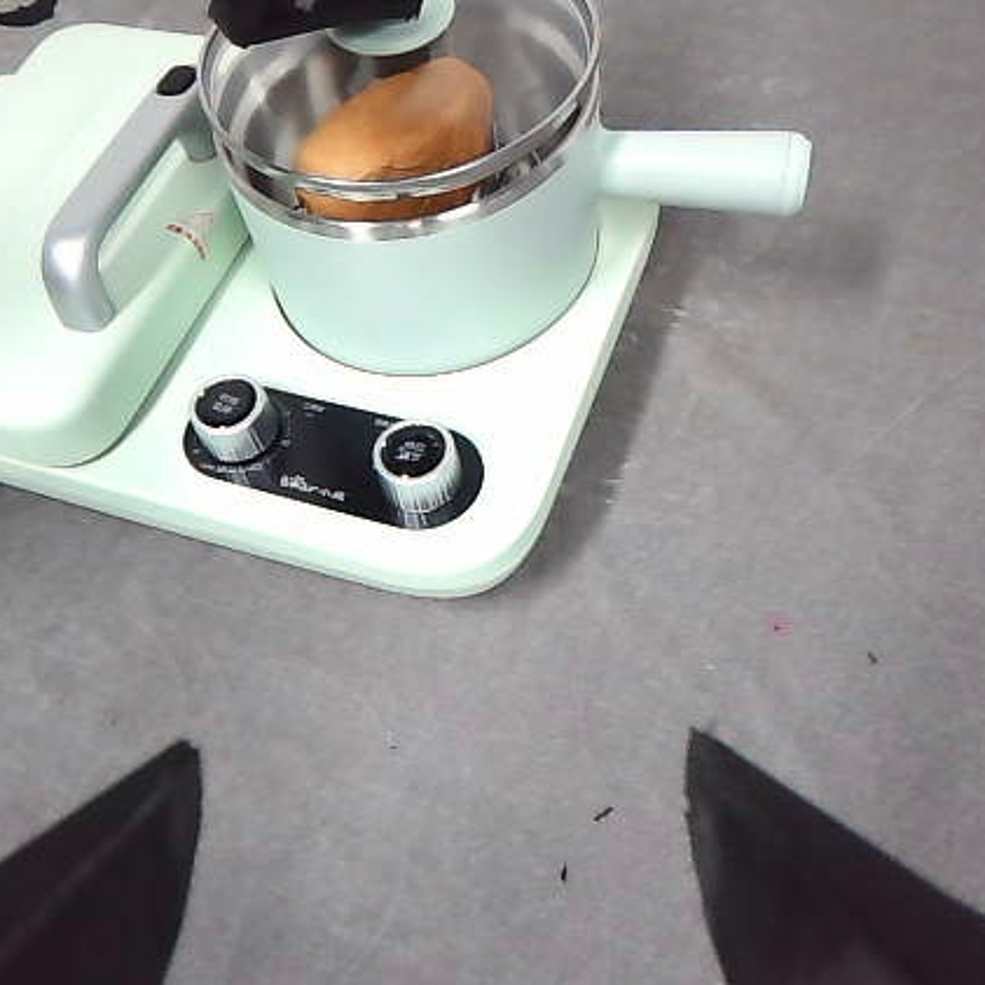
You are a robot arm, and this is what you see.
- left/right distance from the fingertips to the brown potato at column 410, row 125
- 1.1 centimeters to the left
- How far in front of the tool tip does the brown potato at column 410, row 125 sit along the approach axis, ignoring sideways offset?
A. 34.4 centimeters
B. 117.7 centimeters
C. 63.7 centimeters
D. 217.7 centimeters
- A
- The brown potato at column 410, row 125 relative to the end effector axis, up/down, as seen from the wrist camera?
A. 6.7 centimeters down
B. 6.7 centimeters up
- B
